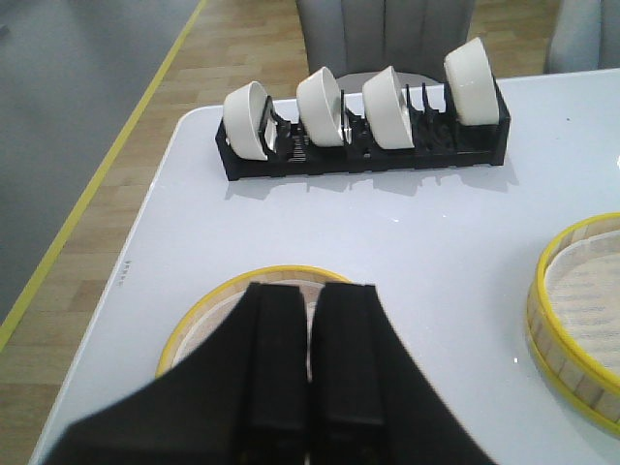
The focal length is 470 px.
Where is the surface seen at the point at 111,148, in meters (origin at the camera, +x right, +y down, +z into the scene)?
(-0.948, -0.297, 2.276)

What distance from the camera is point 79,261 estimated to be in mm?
1767

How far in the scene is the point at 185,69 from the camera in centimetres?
281.9

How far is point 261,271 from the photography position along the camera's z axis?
505 millimetres

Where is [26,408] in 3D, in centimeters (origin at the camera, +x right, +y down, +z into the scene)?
(-81.5, 56.6, 137.1)

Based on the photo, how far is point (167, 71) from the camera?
284.3 cm

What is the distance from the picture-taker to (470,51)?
611 millimetres

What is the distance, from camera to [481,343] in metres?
0.481

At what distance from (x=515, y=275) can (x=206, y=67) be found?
258.9cm

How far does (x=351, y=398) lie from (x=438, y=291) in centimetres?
48.1

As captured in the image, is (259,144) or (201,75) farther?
(201,75)

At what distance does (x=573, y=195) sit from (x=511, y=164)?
92mm

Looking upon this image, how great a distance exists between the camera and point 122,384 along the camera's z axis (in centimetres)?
49.8

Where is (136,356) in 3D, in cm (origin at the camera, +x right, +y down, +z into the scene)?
(-19.0, 15.9, 52.0)

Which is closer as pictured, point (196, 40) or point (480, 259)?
point (480, 259)

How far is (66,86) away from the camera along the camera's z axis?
2.440 metres

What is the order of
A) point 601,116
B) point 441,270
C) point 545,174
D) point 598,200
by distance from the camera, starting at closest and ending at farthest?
point 441,270 < point 598,200 < point 545,174 < point 601,116

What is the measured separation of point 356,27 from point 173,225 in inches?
38.39

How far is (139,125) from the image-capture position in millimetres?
2419

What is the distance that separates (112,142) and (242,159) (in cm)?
185.1

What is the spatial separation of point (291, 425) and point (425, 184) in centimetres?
61.6

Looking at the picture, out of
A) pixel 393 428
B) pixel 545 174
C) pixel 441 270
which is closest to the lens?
pixel 393 428

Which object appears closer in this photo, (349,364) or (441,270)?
(349,364)
